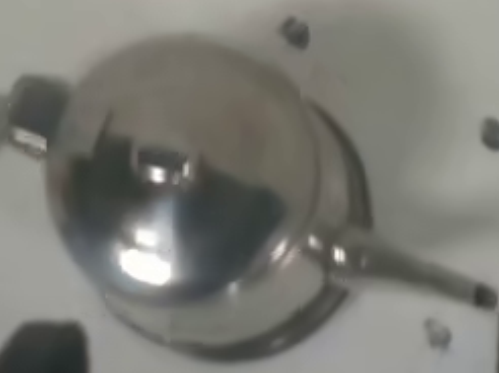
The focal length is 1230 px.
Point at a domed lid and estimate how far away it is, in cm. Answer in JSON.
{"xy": [183, 146], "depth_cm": 31.2}
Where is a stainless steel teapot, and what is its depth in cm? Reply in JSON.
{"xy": [205, 195], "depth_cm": 30.9}
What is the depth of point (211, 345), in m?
0.395
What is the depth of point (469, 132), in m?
0.404
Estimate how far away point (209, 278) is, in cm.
30.4
